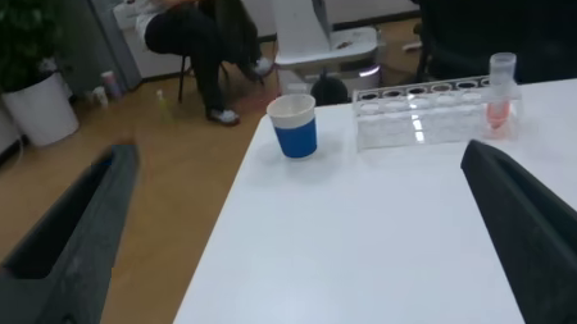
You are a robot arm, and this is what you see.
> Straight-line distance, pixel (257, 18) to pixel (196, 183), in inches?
71.9 inches
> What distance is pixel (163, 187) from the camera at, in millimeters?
2010 millimeters
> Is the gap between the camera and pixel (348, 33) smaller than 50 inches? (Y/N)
N
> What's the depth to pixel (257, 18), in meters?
3.303 meters
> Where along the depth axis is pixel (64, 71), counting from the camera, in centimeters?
311.7 centimeters
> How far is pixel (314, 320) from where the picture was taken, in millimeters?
438 millimeters
